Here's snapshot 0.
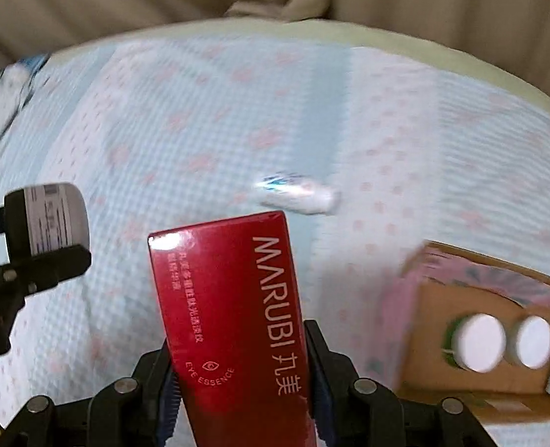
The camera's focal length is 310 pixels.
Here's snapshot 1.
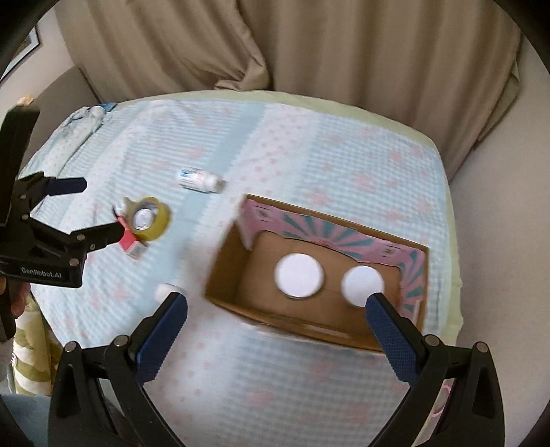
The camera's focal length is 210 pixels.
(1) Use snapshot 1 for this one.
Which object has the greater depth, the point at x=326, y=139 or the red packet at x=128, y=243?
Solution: the point at x=326, y=139
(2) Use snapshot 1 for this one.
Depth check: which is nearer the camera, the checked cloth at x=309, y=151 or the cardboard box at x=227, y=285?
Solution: the cardboard box
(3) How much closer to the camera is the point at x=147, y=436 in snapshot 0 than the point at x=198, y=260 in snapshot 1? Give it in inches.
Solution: 13.3 inches
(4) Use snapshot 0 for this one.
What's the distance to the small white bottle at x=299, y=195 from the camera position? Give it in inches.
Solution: 16.0 inches
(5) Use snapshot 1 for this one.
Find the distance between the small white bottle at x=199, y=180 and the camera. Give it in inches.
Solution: 17.0 inches
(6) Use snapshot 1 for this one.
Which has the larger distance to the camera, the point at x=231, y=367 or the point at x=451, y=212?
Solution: the point at x=451, y=212
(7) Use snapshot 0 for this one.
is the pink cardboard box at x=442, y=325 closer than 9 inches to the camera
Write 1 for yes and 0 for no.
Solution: 0
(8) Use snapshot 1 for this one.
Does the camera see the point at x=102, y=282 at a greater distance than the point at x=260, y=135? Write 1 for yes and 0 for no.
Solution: 0
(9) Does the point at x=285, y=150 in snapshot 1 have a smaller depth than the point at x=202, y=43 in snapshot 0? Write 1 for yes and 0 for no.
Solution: 1
